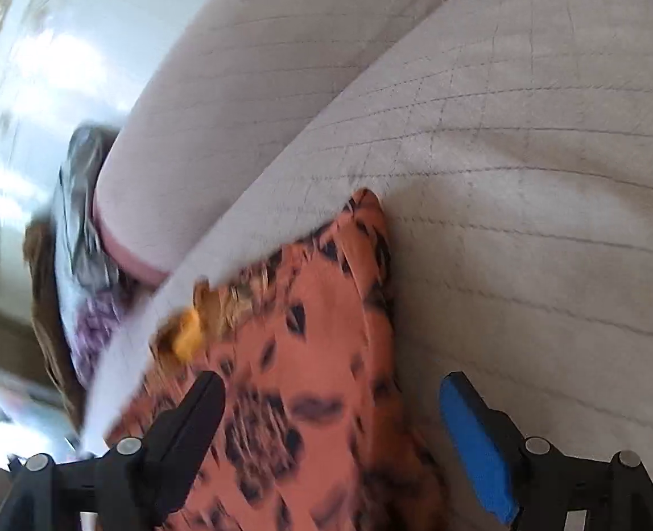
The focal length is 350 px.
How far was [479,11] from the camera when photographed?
28.7 cm

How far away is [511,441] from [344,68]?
15.51 inches

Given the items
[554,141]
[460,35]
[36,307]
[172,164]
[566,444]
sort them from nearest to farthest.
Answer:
[566,444] → [554,141] → [460,35] → [172,164] → [36,307]

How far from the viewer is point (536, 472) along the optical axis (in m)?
0.058

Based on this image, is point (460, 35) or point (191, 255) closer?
point (460, 35)

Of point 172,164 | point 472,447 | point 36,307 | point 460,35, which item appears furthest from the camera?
point 36,307

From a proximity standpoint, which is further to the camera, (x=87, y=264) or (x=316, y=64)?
(x=87, y=264)

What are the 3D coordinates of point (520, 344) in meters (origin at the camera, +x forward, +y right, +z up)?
(0.160, 0.101, -0.041)

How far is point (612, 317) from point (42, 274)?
1078mm

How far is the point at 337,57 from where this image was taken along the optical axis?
35.0cm

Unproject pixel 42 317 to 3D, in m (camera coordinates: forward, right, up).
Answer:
(0.704, -0.756, -0.131)

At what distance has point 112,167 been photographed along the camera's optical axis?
486 millimetres

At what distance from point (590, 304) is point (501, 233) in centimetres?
7.2

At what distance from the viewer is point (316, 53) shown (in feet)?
1.149

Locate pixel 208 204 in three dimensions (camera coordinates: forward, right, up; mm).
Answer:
(475, -167, 88)

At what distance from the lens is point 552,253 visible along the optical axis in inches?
6.54

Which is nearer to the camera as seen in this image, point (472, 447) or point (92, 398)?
point (472, 447)

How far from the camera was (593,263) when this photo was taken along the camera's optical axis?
146 mm

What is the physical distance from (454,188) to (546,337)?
125mm

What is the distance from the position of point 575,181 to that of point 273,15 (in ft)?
1.184

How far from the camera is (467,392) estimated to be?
0.309 ft

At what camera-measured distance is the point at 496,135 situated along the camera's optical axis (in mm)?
223

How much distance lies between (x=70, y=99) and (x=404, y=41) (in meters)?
0.732
